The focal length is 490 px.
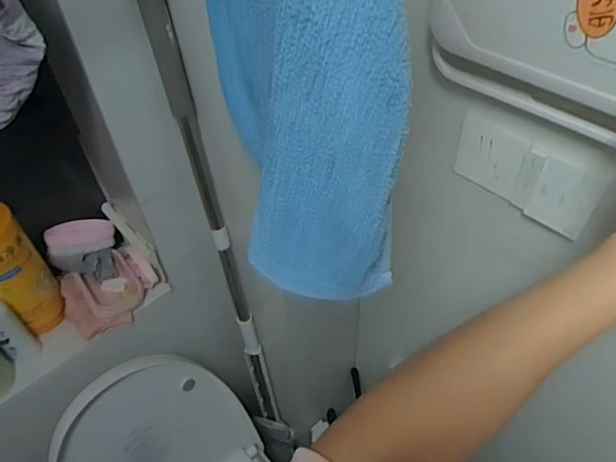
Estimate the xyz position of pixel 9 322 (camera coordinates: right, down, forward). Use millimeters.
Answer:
(-483, 148, 766)

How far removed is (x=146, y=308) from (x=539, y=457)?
3.024 ft

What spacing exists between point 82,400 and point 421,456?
0.67 meters

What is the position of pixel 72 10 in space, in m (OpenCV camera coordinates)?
(-0.272, -0.255, 0.551)

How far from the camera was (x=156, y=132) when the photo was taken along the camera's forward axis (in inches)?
28.86

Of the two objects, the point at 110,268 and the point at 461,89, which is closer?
the point at 461,89

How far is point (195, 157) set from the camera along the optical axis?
734 mm

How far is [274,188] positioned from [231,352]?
94.7 cm

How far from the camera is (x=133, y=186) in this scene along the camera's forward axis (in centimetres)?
73.0

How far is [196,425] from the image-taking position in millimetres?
1022

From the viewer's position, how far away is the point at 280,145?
0.23 m

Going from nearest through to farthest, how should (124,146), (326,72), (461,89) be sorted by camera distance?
(326,72)
(461,89)
(124,146)

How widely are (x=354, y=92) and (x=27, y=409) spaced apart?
87.4 centimetres

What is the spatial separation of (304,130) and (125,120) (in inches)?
20.46

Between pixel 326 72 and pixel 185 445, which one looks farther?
pixel 185 445

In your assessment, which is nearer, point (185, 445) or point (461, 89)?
point (461, 89)

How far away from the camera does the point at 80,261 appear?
0.85 m

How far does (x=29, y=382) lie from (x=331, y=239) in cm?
75.6

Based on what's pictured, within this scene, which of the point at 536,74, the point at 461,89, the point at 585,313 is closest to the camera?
the point at 585,313

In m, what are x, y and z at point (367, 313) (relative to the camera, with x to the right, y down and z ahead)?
(0.132, 0.184, 1.099)

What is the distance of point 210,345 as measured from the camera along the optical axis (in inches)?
42.55

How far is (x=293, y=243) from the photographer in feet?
0.91

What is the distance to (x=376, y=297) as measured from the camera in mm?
1101
